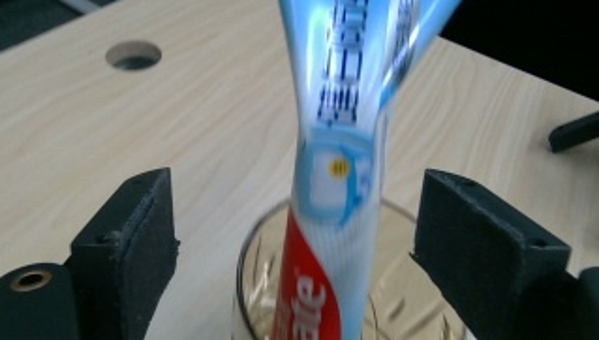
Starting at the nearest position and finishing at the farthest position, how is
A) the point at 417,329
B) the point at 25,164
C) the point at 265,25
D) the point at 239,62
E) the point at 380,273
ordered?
the point at 417,329, the point at 380,273, the point at 25,164, the point at 239,62, the point at 265,25

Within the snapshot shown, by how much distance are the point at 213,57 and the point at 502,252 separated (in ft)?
1.14

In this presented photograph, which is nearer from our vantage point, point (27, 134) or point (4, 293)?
point (4, 293)

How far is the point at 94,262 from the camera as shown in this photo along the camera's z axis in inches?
2.50

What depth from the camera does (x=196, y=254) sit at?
0.795ft

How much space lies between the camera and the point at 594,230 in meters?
0.32

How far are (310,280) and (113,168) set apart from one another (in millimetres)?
208

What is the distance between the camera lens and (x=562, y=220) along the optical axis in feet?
1.04

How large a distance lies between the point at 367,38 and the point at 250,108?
9.41 inches

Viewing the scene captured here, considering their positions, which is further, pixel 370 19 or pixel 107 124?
pixel 107 124

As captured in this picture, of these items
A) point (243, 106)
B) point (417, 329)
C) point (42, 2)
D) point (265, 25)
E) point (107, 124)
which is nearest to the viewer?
point (417, 329)

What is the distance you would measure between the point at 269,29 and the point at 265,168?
195 millimetres

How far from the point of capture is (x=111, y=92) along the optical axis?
323 millimetres

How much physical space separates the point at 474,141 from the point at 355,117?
28.5cm

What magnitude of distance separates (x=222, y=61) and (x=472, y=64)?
0.26m

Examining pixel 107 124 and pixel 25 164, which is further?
pixel 107 124

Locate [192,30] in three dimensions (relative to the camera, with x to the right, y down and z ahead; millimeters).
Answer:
(-109, -141, 403)

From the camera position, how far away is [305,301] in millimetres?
118

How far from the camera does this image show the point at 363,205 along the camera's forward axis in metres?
0.11

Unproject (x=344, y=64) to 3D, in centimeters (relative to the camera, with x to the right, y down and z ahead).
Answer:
(1.1, -2.7, 10.7)

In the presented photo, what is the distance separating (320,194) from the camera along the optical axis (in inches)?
4.30

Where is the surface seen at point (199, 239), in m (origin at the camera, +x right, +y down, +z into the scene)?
(-0.062, 0.043, 0.250)

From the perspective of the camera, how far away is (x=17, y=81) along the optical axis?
31.3cm
